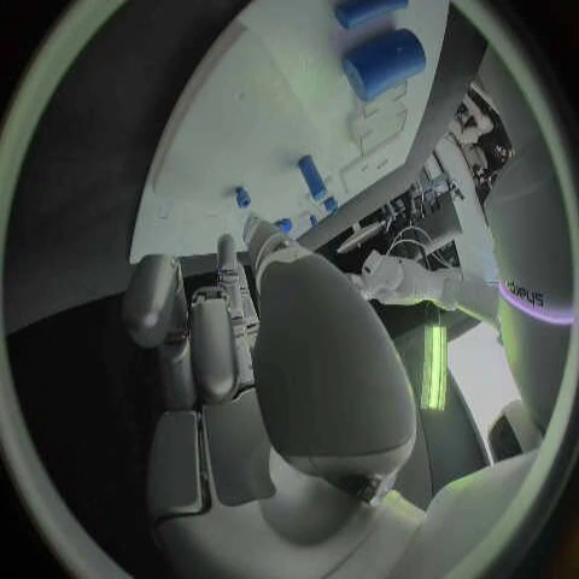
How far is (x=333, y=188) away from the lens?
26.2 cm

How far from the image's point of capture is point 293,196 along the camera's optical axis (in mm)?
233

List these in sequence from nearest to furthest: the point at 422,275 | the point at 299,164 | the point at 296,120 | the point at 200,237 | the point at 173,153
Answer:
the point at 173,153 → the point at 296,120 → the point at 299,164 → the point at 200,237 → the point at 422,275

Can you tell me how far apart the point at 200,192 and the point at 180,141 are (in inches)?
2.17

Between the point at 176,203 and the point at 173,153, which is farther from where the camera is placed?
the point at 176,203

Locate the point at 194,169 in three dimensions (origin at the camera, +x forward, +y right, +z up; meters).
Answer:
(0.104, -0.072, 0.076)

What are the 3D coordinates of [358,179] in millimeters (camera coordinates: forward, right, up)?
(264, 141, 168)

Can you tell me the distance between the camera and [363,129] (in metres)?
0.131

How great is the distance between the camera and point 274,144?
4.95 inches

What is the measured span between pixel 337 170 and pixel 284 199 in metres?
0.091

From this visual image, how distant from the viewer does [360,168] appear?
223mm

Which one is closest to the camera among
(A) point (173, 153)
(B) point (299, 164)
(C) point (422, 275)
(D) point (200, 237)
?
(A) point (173, 153)

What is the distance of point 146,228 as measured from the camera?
0.123 meters

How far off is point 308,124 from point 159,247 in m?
0.199

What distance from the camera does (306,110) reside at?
10.5cm

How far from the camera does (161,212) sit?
123 mm

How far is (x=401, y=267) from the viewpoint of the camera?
1.196 ft

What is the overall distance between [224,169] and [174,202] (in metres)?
0.055

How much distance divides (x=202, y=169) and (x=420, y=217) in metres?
1.763

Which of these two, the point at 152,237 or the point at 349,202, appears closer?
the point at 152,237

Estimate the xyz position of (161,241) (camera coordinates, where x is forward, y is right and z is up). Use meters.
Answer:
(0.157, -0.147, 0.045)

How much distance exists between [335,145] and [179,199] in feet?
0.594
